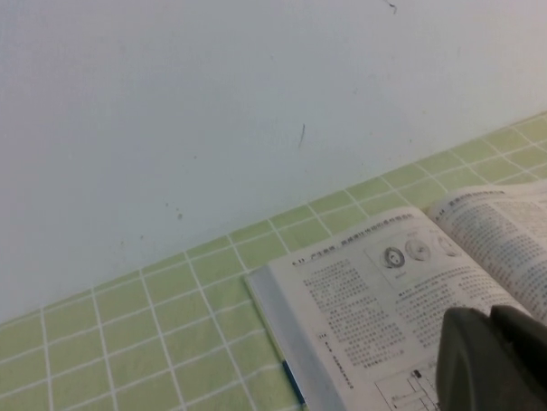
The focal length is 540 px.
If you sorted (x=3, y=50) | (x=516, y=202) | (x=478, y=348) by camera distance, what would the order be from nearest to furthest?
(x=478, y=348), (x=3, y=50), (x=516, y=202)

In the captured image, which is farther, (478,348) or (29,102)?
(29,102)

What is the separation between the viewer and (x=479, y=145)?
720 millimetres

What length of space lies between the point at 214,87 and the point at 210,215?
14.9 centimetres

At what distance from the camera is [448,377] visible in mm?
106

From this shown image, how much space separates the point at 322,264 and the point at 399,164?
0.209 meters

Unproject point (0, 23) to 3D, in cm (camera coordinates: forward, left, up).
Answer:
(40.8, 20.3, 13.6)

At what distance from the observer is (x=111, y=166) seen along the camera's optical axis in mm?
516

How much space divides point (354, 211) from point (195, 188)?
0.189m

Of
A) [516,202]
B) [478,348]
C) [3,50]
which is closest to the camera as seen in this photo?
[478,348]

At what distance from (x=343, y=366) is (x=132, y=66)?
1.008 ft

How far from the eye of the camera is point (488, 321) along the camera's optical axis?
102 millimetres

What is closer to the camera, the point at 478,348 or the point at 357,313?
the point at 478,348

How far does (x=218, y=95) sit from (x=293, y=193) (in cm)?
16.2

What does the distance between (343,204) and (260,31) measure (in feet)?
0.767

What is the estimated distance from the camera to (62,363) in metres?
0.496

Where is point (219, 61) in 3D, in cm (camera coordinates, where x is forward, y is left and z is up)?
(50.8, 5.0, 13.4)

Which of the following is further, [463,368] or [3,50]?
[3,50]

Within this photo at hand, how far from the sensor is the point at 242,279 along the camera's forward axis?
1.839 ft

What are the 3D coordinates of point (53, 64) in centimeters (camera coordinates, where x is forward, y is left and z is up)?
(44.3, 17.7, 11.3)

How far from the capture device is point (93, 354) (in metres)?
0.501

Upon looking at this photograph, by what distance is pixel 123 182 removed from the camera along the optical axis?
0.531 m

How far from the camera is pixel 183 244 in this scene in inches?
23.70
